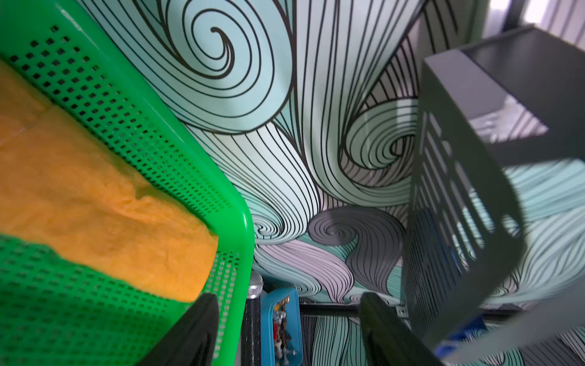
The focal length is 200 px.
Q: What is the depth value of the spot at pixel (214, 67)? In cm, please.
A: 19.9 cm
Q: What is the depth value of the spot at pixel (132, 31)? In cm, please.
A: 18.2 cm
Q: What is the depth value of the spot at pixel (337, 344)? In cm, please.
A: 64.3 cm
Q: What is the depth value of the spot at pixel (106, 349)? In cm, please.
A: 21.5 cm
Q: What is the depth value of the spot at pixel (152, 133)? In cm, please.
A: 22.4 cm
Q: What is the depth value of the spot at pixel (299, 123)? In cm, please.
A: 23.2 cm
